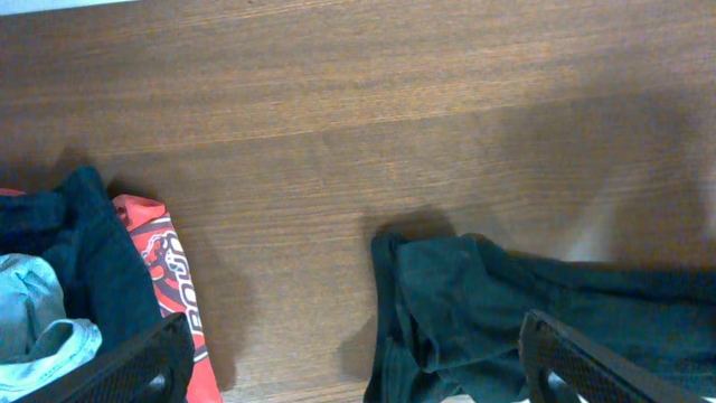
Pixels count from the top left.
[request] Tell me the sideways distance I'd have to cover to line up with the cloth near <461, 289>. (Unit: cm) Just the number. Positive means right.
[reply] +8.9
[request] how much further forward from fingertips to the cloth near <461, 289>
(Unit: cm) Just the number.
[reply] 17.9
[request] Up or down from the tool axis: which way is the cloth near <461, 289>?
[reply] down
